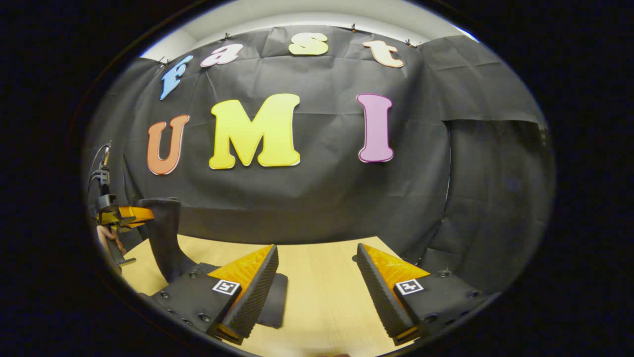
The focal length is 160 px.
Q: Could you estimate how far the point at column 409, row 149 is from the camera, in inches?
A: Approximately 24.2 inches.
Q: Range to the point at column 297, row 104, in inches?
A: 22.1 inches.
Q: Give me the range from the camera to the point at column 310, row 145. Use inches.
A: Somewhere near 23.3 inches.
